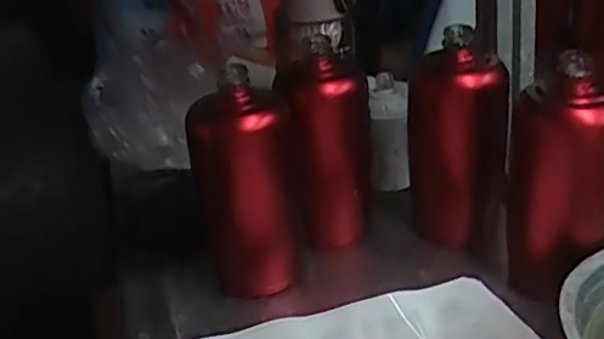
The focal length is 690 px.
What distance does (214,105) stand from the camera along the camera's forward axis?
1.745 ft

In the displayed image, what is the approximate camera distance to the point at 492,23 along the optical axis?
0.642 m

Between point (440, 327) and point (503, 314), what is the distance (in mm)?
46

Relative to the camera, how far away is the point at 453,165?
0.607m

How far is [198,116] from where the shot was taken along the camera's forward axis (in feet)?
1.782

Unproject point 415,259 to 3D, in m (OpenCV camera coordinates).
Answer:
(0.101, 0.081, 0.615)

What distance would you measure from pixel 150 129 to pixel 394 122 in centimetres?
25.1

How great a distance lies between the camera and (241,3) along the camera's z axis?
910 millimetres

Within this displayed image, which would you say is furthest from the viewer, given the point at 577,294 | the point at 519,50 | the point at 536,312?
the point at 519,50

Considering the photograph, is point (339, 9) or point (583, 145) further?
point (339, 9)

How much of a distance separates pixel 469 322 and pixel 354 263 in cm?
15.0

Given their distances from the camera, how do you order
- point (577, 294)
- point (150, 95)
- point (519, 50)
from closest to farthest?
1. point (577, 294)
2. point (519, 50)
3. point (150, 95)

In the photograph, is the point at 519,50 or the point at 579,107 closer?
the point at 579,107

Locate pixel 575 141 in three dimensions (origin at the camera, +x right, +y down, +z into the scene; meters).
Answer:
(0.197, -0.020, 0.491)

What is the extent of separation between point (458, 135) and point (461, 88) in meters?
0.043

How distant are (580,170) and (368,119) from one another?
20.9cm

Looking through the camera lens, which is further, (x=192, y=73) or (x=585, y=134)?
(x=192, y=73)

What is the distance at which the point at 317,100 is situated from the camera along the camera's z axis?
583 mm

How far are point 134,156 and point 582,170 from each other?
50.1cm

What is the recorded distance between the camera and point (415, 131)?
620 millimetres

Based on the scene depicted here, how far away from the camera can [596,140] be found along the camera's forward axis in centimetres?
48.3

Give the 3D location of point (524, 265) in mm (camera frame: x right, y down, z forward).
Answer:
(176, 76, 542)

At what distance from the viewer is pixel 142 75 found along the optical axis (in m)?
0.789
